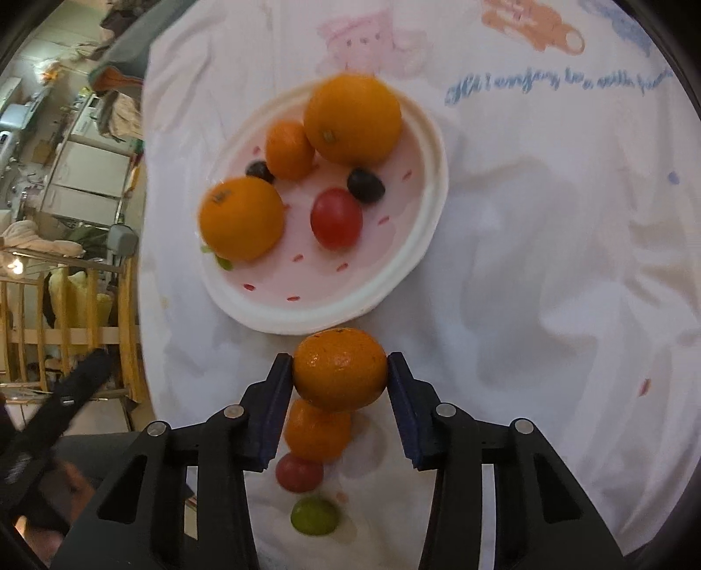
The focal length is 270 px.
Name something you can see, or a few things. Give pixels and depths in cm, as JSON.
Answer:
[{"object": "white printed cloth", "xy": [547, 245], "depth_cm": 10.6}]

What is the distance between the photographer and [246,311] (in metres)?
0.17

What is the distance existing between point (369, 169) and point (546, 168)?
0.11 m

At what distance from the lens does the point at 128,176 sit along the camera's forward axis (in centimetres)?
171.7

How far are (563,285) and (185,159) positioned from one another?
0.35 m

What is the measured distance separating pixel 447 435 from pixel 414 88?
0.686 ft

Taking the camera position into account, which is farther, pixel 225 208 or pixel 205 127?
pixel 205 127

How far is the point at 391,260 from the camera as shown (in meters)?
0.14

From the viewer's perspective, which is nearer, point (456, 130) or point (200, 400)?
point (456, 130)

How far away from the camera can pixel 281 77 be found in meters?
0.20

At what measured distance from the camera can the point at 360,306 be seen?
0.458ft

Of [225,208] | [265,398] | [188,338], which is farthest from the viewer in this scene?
[188,338]

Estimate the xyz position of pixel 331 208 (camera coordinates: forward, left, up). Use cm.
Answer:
(15.2, 0.5, 4.9)

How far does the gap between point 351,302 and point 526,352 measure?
9.8 cm

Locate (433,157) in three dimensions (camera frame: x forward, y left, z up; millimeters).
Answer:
(133, -53, 76)

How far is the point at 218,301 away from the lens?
0.587 feet

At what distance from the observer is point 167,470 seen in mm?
50

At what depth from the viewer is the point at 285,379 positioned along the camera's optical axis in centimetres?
9.8
